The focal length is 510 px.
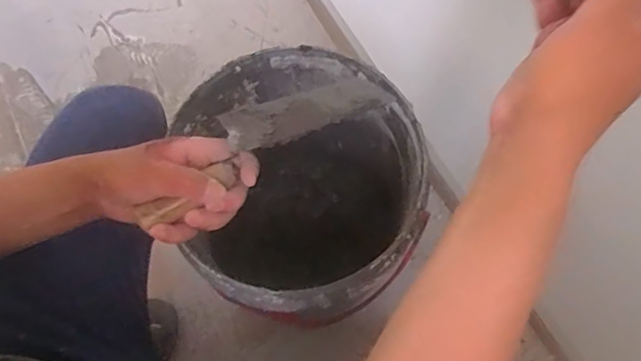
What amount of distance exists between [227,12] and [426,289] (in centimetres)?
89.8

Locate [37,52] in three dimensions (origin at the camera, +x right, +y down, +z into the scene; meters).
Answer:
(-0.580, -0.262, 1.037)

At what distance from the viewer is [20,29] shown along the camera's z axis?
105.3cm

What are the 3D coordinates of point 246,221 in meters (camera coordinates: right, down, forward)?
(-0.127, 0.070, 0.871)

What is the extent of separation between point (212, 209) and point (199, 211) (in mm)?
11

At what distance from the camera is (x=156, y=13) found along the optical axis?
1.073 m

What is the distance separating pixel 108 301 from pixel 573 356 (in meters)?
0.653

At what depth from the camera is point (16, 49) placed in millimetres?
1039

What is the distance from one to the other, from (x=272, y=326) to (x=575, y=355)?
464 mm

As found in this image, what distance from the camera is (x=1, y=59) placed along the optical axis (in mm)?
1040

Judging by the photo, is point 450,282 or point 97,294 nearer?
point 450,282

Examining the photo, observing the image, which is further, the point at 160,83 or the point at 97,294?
the point at 160,83

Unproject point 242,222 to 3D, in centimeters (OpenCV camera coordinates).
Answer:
(-13.5, 7.2, 87.4)

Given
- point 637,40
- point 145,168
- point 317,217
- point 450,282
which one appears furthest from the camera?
point 317,217

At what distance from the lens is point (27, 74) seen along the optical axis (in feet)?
3.326

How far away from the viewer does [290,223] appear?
0.849m

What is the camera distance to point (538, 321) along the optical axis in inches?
30.91

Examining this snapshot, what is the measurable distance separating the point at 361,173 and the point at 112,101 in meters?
0.419

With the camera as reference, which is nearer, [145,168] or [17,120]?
[145,168]

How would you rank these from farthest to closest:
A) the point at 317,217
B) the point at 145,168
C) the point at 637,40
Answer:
1. the point at 317,217
2. the point at 145,168
3. the point at 637,40

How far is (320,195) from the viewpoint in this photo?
0.863 metres

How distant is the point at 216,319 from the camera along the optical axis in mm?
842

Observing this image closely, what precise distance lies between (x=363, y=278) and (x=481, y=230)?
0.250 m
